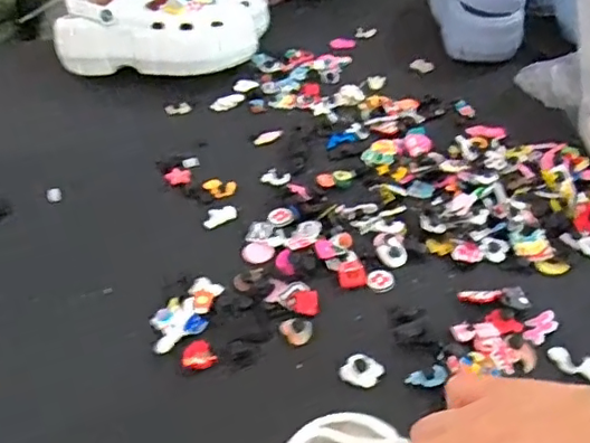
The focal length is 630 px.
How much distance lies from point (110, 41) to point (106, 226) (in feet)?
0.95

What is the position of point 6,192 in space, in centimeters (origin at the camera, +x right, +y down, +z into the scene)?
(-29.4, -2.9, 64.6)

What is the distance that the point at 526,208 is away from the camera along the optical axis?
1.893ft

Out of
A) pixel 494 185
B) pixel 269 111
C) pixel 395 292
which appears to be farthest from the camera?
pixel 269 111

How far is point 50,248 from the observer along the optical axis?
1.959ft

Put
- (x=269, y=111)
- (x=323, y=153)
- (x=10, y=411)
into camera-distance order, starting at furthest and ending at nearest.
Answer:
(x=269, y=111), (x=323, y=153), (x=10, y=411)

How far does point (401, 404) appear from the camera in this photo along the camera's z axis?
0.46 meters

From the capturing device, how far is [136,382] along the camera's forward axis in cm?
48.3

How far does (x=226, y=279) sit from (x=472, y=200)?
0.24 metres

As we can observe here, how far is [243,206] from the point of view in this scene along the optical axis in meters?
0.64

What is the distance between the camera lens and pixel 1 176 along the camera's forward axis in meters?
0.66

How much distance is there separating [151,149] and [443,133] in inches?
13.18

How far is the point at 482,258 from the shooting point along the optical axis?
554 millimetres

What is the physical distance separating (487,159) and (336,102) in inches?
8.21

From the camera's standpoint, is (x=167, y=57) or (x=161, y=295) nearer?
(x=161, y=295)

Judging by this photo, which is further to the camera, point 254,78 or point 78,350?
point 254,78

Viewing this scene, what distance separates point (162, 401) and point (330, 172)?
0.960 ft

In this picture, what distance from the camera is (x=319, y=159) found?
0.68 m

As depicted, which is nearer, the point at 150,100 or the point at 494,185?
the point at 494,185

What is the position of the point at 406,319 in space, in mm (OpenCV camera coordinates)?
(91, 80, 512)

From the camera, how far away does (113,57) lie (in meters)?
0.80

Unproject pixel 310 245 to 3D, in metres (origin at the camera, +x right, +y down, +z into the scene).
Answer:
(0.014, 0.022, 0.569)

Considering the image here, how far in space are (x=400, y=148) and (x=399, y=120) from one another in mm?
55
